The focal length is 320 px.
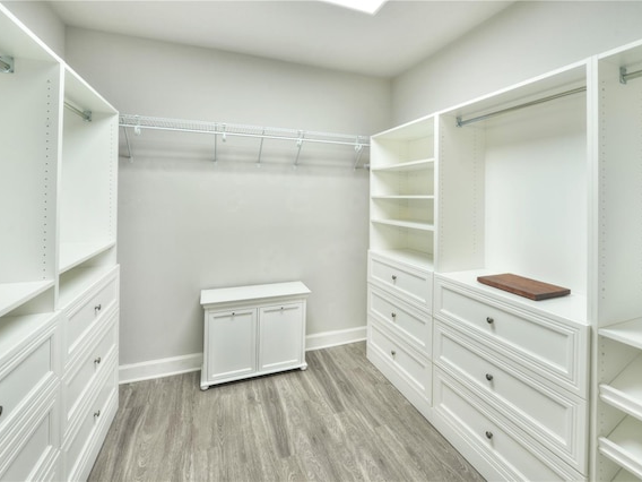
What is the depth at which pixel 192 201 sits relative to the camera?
259 cm

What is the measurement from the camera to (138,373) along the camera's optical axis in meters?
2.52

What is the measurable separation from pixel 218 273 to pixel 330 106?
1811 millimetres

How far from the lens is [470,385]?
5.61 ft

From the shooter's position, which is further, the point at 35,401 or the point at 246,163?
the point at 246,163

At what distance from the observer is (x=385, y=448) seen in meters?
1.82

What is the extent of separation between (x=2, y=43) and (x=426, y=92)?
2623mm

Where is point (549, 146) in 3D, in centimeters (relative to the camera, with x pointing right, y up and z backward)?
(126, 52, -173)

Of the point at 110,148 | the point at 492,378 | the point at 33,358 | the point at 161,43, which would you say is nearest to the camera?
the point at 33,358

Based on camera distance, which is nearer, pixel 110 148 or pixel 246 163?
pixel 110 148

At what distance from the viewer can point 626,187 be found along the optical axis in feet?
4.06

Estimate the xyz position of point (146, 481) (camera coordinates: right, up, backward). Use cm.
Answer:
(-87, -120, -161)

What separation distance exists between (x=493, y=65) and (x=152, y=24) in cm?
234

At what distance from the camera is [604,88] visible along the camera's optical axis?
118 cm

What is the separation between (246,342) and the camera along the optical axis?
2.49 m

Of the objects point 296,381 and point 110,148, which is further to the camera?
point 296,381

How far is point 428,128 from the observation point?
234 cm

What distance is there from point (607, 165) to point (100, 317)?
246cm

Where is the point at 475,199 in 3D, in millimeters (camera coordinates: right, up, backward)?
(1032, 275, -2110)

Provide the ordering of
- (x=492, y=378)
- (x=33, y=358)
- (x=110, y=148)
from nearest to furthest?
1. (x=33, y=358)
2. (x=492, y=378)
3. (x=110, y=148)

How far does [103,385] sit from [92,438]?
27 centimetres

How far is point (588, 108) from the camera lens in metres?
1.19

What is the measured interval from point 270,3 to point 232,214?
1.51 m
